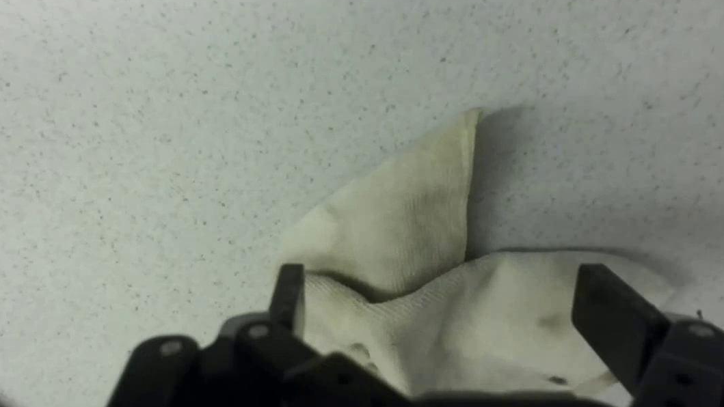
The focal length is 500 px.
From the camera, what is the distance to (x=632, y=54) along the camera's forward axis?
0.240m

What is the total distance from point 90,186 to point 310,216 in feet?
0.443

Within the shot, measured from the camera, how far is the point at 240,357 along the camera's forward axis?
0.108 meters

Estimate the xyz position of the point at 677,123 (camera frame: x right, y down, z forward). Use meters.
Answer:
(0.151, -0.038, 0.249)

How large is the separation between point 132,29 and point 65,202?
11.3 cm

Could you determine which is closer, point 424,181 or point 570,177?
point 424,181

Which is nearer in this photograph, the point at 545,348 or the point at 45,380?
the point at 545,348

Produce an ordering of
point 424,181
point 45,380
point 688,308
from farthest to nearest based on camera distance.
1. point 45,380
2. point 688,308
3. point 424,181

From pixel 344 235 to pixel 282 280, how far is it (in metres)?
0.113

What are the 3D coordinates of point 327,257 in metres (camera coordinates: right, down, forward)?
(-0.018, 0.028, 0.259)

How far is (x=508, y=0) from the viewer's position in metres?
0.236

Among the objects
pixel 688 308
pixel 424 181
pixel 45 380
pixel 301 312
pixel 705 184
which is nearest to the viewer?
pixel 301 312

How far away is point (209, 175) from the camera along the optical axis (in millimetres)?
279

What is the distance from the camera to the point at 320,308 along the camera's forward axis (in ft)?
0.836

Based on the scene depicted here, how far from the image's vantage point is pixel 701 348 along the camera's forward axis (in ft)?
0.364

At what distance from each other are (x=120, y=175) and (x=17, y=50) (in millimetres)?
82

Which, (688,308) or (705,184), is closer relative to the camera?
(705,184)

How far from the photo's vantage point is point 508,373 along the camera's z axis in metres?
0.287

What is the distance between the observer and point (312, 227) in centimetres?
26.1

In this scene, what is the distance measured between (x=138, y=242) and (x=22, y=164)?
0.258 feet

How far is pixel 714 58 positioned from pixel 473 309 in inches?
6.37

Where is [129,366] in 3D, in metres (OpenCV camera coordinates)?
(-0.048, 0.033, 0.100)

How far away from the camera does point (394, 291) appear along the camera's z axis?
255 mm
